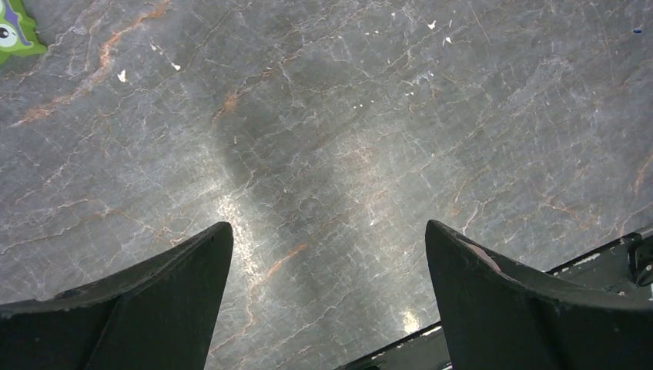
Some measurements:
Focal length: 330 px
1. How far does the camera sit from the spot at pixel (556, 49) (cm)? Format: JSON
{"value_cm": 40.3}
2. Which sits closer to the camera, the spot at pixel (221, 171) or the spot at pixel (557, 71), in this frame? Format: JSON
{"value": "spot at pixel (221, 171)"}
3. Now determine: the spot at pixel (461, 220) or the spot at pixel (223, 183), which is farther from the camera? Format: JSON
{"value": "spot at pixel (461, 220)"}
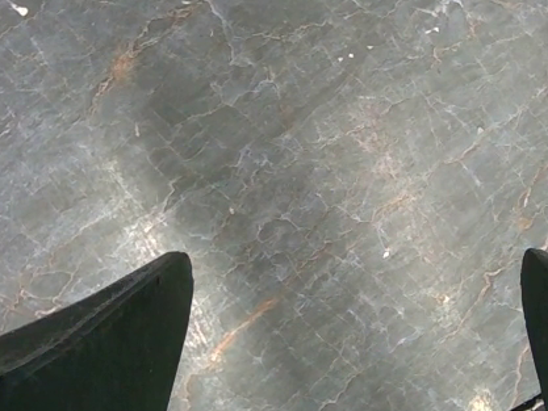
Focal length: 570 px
4. How far does the camera sit from the spot at pixel (425, 120) (cm)? Format: JSON
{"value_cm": 36.7}
5. Which sits closer to the camera, the spot at pixel (506, 179) or the spot at pixel (58, 38), in this frame? Format: JSON
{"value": "spot at pixel (58, 38)"}
6. Now determine: the spot at pixel (427, 74) or the spot at pixel (532, 298), which is farther from the camera? Format: JSON
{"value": "spot at pixel (427, 74)"}
